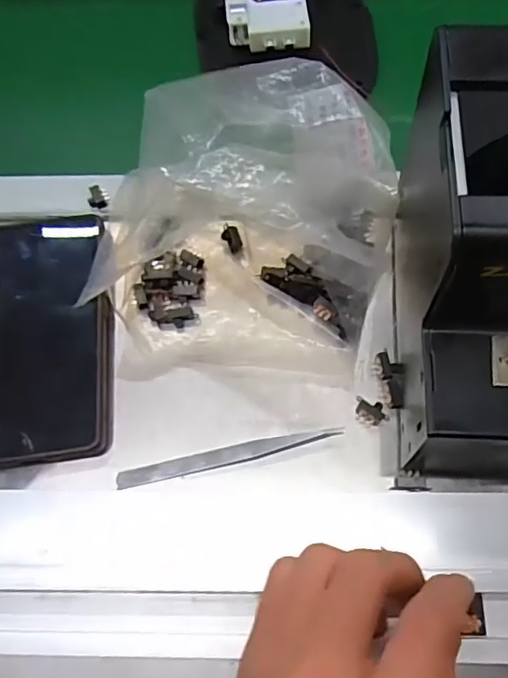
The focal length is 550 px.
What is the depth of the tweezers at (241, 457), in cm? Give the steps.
Edge pixels: (116, 482), (341, 430)
Physical size across the line of sight ≈ 13.3 cm
Apparent size = √((341 - 116)² + (482 - 430)²) = 231 px
Depth = focal length × physical size / apparent size = 550 × 13.3 / 231 = 31.7 cm
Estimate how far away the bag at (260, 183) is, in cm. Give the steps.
Edge pixels: (290, 58), (292, 373)
Physical size across the line of sight ≈ 19.2 cm
Apparent size = √((292 - 290)² + (373 - 58)²) = 315 px
Depth = focal length × physical size / apparent size = 550 × 19.2 / 315 = 33.5 cm
